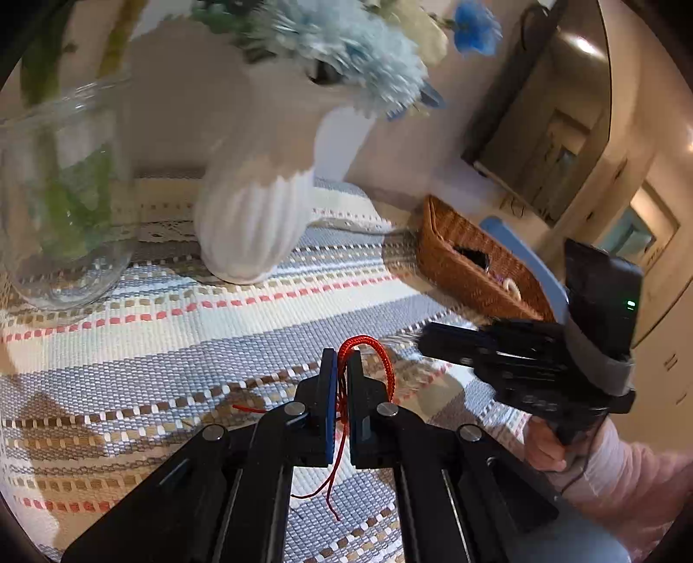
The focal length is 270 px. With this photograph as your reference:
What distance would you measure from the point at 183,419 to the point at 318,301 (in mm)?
155

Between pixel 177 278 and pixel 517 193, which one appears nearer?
pixel 177 278

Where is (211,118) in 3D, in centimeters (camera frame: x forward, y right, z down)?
(20.8, -13.7, -17.5)

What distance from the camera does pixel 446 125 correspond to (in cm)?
36.6

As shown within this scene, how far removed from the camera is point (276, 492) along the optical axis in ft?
0.156

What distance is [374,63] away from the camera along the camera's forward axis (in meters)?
0.096

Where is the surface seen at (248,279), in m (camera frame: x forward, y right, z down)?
(0.215, -0.081, -0.008)

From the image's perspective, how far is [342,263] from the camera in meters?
0.300

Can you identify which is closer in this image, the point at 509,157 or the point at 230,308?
the point at 230,308

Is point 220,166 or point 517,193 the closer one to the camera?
point 220,166

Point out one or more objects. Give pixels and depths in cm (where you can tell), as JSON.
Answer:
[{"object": "striped woven mat", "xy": [217, 360], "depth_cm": 16.4}, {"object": "red cord bracelet", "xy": [381, 355]}]

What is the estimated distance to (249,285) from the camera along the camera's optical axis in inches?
8.72

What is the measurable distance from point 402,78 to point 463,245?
390 millimetres

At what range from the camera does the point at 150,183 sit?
0.646ft

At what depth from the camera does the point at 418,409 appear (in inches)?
8.19

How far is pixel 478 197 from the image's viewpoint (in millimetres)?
604

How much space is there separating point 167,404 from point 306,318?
13.3 cm

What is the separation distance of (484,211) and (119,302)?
0.815 metres
